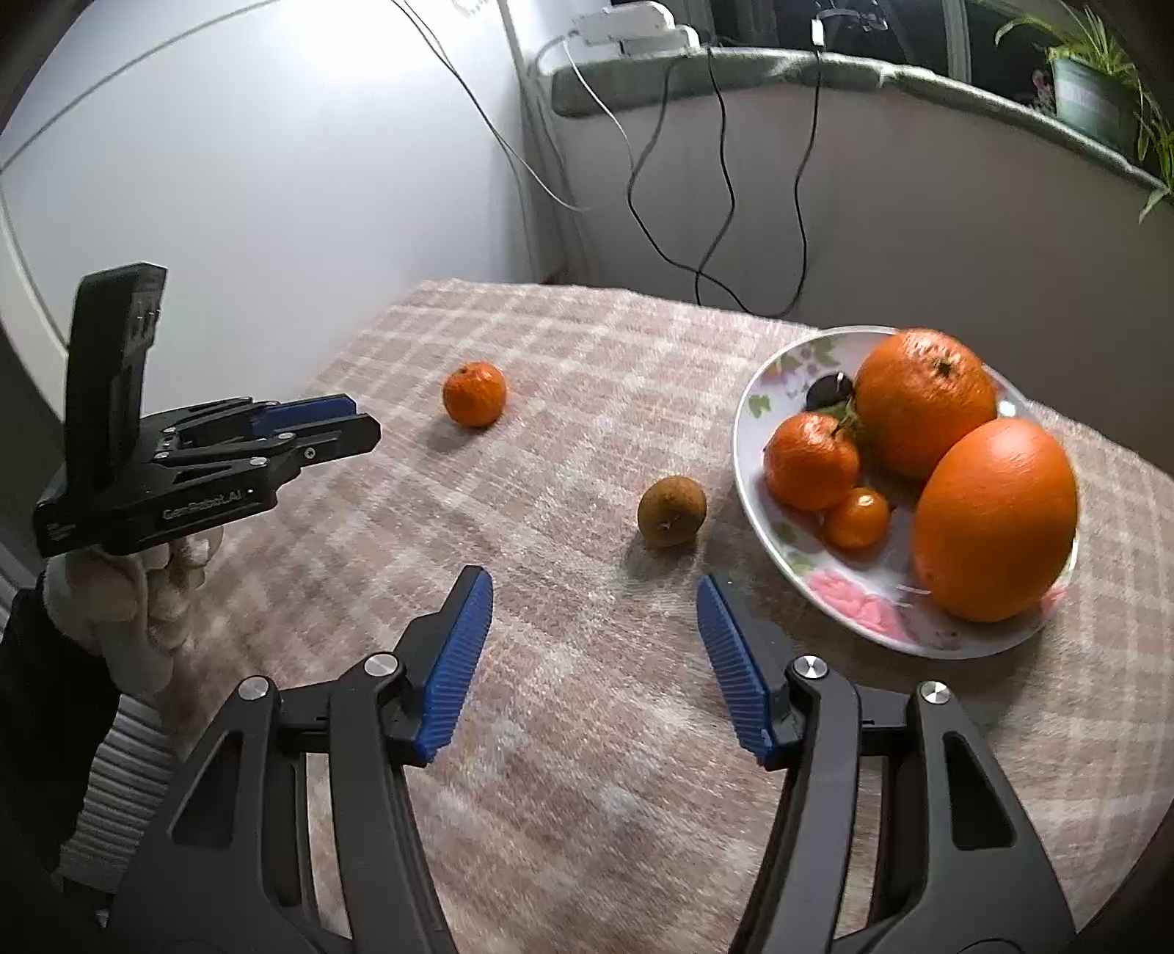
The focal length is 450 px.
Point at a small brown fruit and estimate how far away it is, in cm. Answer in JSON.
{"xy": [670, 514], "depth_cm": 17.7}
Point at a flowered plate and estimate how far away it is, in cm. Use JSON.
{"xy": [870, 591], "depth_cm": 13.8}
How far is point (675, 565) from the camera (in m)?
0.185
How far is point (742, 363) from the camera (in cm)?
26.0
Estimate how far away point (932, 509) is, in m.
0.117
